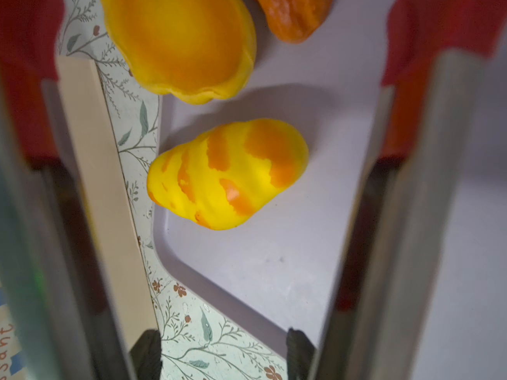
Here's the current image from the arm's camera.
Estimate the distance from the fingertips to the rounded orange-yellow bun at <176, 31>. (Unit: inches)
5.4 in

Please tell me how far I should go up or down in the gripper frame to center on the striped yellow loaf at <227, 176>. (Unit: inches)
up by 1.3 in

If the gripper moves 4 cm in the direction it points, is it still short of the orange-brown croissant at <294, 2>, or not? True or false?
true

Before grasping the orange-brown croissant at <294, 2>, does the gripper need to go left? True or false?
false

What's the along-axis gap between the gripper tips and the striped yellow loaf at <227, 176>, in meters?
0.071 m

